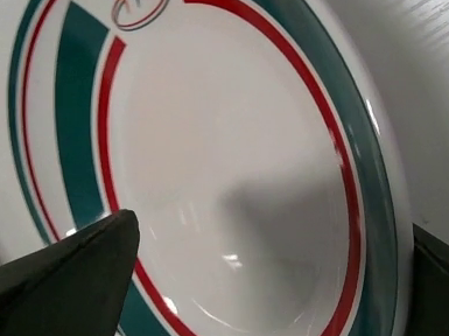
Prompt: The gripper needs to line up with the plate seen at column 193, row 91; what side-to-side move does that take (m)?
Response: Left 0.030m.

Prompt: Is the plate seen at column 193, row 91 beyond where the jaws end up after a 0.03m advance along their pointing direction?
Response: Yes.

